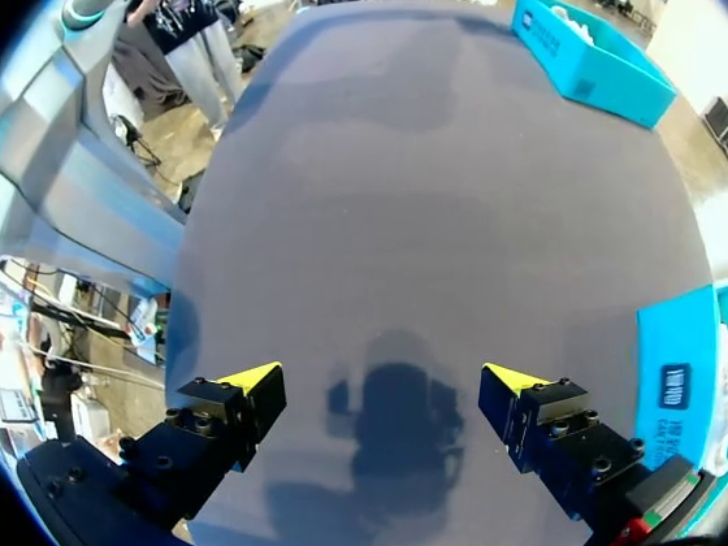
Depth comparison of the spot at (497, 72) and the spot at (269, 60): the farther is the spot at (269, 60).
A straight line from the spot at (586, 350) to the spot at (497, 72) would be 49.7 centimetres long.
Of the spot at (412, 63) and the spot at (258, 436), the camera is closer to the spot at (258, 436).
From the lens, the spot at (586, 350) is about 22.9 centimetres away.
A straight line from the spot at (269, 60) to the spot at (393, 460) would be 77.7 centimetres long.
